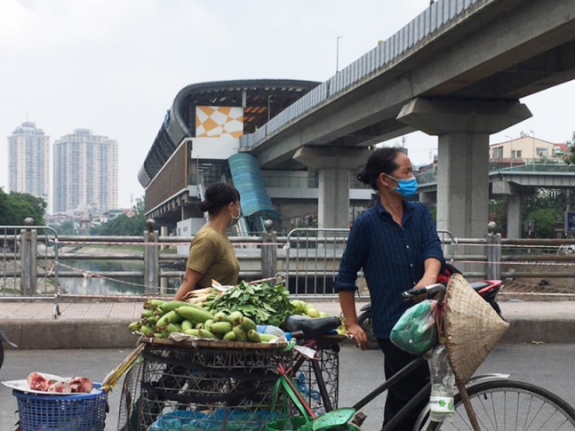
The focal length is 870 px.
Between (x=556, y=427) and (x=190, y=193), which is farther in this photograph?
(x=190, y=193)

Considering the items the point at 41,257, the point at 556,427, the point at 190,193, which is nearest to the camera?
the point at 556,427

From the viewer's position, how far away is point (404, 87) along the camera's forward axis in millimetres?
32289

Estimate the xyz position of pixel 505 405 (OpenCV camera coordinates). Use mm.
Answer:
(933, 815, 3689)

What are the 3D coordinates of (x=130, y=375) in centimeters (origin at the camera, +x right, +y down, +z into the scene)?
(-72, 73, 399)

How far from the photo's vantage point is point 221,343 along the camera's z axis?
3.56 m

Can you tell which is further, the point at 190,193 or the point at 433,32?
the point at 190,193

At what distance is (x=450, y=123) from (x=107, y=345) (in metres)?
23.6

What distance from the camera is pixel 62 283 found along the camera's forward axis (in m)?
12.3

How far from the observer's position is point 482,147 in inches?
1296

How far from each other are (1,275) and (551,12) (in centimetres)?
1487

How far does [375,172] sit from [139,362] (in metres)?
1.48

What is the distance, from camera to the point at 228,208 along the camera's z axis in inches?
218

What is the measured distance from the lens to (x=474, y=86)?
3059cm

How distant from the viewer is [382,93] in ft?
114

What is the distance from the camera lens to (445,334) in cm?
361

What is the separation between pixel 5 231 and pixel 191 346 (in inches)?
375

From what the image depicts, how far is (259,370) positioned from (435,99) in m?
28.7

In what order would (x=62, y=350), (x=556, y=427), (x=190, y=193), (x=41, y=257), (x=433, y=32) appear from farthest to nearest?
(x=190, y=193), (x=433, y=32), (x=41, y=257), (x=62, y=350), (x=556, y=427)

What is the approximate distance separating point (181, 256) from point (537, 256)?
677 cm

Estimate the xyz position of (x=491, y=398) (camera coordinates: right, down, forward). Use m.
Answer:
(0.88, 0.79, 3.70)

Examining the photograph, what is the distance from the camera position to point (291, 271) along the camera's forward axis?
12.7m

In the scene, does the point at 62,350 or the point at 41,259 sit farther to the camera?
the point at 41,259
